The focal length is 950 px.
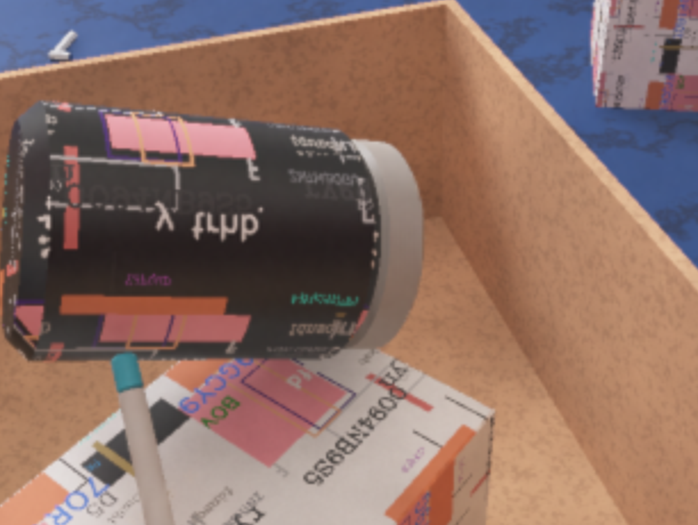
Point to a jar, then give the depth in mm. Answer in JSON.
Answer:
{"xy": [201, 238], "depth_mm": 259}

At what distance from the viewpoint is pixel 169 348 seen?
10.78 inches

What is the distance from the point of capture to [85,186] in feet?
0.810

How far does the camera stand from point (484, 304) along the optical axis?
440mm

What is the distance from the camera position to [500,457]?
1.223 ft

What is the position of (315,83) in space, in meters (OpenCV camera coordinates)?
(-0.015, -0.080, 0.425)

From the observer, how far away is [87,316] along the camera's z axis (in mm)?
253

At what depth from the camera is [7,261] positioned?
277 mm

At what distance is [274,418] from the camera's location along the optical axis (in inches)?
12.11

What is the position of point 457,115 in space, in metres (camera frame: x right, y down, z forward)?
(0.049, -0.067, 0.435)

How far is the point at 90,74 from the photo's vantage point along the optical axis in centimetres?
39.2
